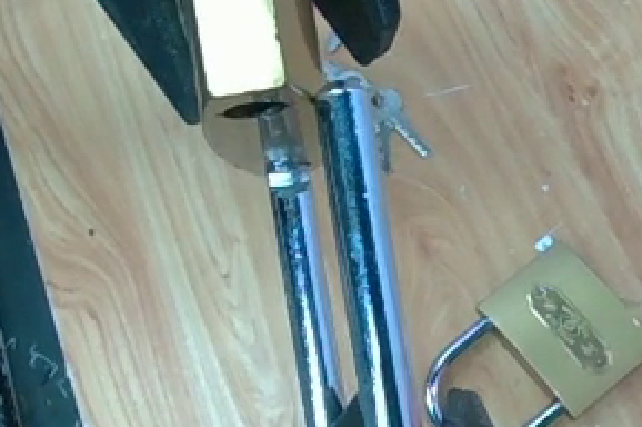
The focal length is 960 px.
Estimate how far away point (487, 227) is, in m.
0.453
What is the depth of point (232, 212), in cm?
45.5
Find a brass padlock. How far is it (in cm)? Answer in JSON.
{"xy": [565, 323], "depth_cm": 42.2}
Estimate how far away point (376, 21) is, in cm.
14.6
